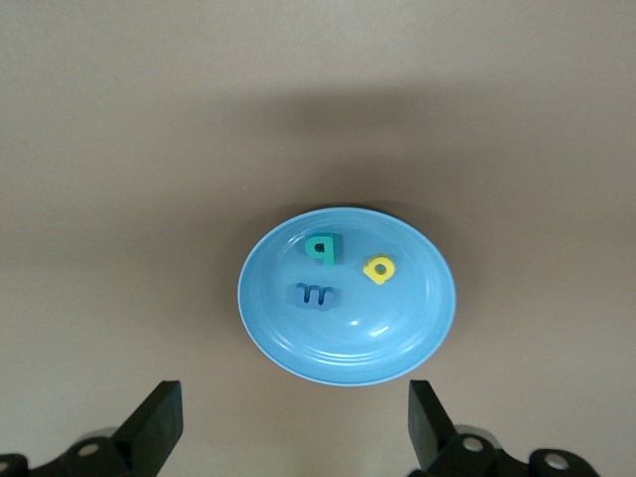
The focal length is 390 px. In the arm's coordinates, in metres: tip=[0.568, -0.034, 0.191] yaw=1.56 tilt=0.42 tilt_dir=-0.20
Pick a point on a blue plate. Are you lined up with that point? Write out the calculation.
Blue plate: pixel (387, 333)
Where the gripper would land: (325, 211)
Gap right in the picture ≈ 0.059 m
Gap up in the picture ≈ -0.132 m
Picture right, in the arm's axes = (cos(yaw), sin(yaw)) = (cos(1.56), sin(1.56)) = (0.011, 1.000)
Picture up, in the arm's axes = (-sin(yaw), cos(yaw)) = (-1.000, 0.011)
Move = gap right · picture right + gap up · picture up = 0.059 · (0.011, 1.000) + (-0.132) · (-1.000, 0.011) = (0.133, 0.058) m
Goal = tip + move = (0.568, -0.034) + (0.133, 0.058) = (0.701, 0.024) m
Distance to move = √(0.133² + 0.058²) = 0.145 m
Lined up (within 0.02 m)? 0.145 ≥ 0.02, so no
